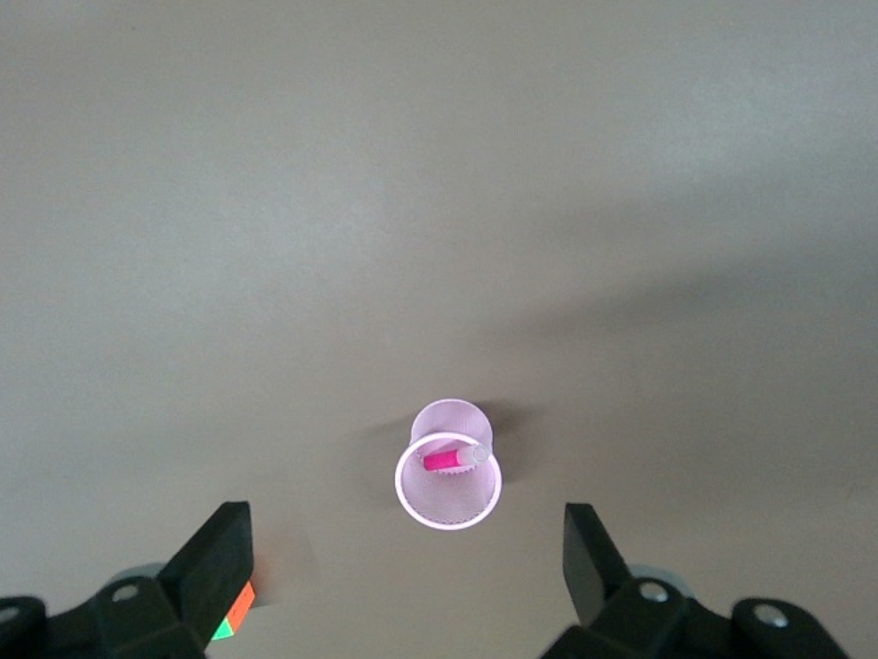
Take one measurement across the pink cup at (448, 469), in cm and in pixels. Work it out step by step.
True span ≈ 12.5 cm
Endpoints: (448, 400), (448, 529)
Apparent span = 529 − 400 = 129 px
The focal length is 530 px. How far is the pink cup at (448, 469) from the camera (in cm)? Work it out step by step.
Depth = focal length × true span ÷ apparent span = 530 × 12.5 ÷ 129 = 51.4 cm
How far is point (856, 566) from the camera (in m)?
0.552
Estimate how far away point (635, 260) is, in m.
0.505
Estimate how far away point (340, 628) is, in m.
0.604
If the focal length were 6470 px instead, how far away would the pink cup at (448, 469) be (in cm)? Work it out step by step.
Depth = focal length × true span ÷ apparent span = 6470 × 12.5 ÷ 129 = 626.9 cm
